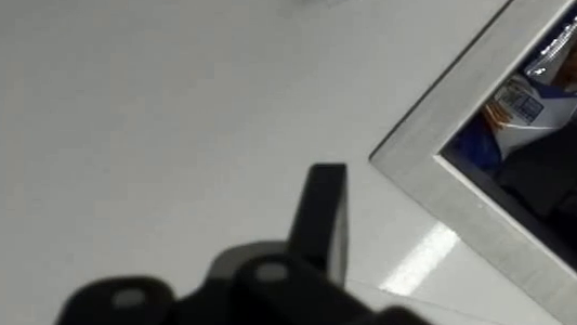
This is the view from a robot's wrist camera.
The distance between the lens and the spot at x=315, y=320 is 10.3 cm.
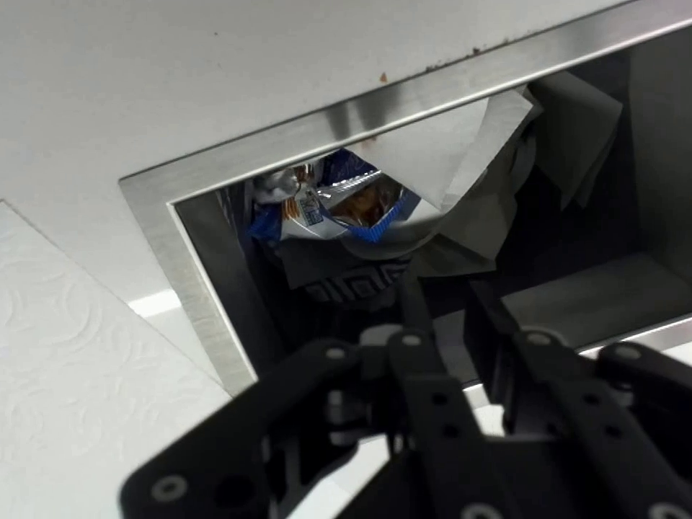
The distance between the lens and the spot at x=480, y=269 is 51.8 cm.
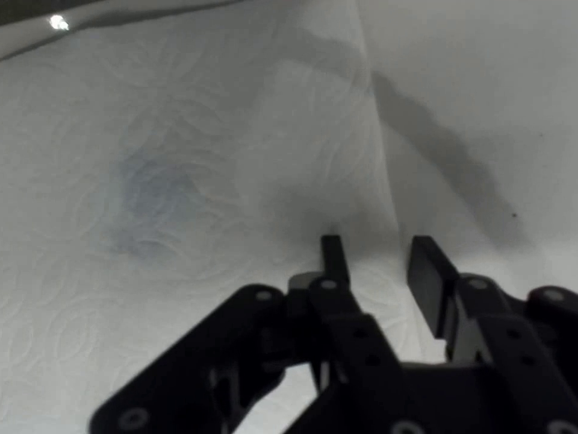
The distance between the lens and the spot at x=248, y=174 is 17.9 cm.
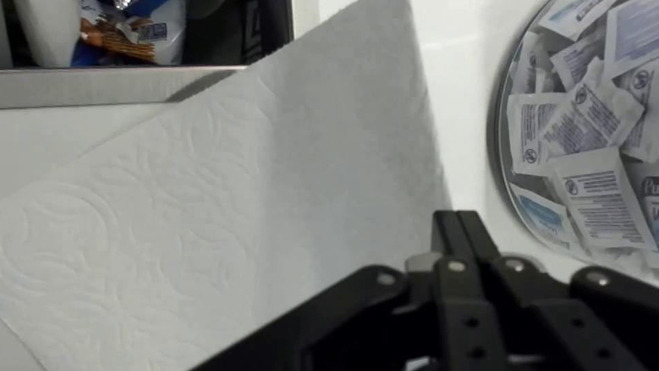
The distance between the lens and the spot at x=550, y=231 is 33.7 cm.
